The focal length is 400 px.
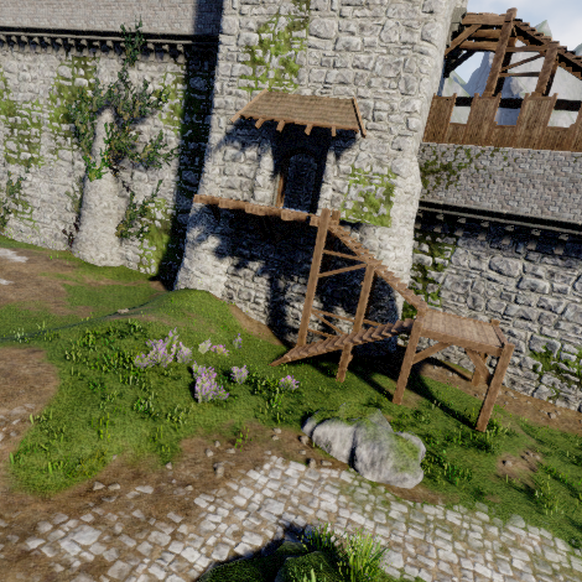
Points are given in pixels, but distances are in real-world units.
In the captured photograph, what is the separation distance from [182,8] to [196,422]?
22169 millimetres

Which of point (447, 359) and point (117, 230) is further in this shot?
point (117, 230)

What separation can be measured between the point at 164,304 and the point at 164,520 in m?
11.8

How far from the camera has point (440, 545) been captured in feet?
28.2

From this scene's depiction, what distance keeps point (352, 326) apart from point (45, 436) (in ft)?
41.9

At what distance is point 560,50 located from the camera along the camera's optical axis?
17.1 metres

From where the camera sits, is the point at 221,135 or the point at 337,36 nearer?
the point at 337,36

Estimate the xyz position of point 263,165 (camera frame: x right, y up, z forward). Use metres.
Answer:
(-1.31, 5.84, 19.24)

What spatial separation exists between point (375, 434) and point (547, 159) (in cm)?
1315

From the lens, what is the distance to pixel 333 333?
18.6 metres

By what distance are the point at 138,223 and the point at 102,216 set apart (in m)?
2.33

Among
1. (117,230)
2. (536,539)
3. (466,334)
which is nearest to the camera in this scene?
(536,539)

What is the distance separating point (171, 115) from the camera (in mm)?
24241

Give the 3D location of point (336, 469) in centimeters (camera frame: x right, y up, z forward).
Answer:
(126, -498, 1061)

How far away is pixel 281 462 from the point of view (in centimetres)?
1051

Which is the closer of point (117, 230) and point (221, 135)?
point (221, 135)

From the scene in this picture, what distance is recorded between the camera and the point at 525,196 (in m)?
16.7

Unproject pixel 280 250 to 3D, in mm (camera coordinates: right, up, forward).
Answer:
(-521, 1936, 20147)

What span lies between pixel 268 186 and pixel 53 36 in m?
18.3

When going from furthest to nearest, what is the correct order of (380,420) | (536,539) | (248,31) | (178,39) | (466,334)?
(178,39), (248,31), (466,334), (380,420), (536,539)

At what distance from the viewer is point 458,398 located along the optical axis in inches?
629

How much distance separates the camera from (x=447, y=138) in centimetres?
1897

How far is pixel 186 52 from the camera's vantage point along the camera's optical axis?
23.4 meters
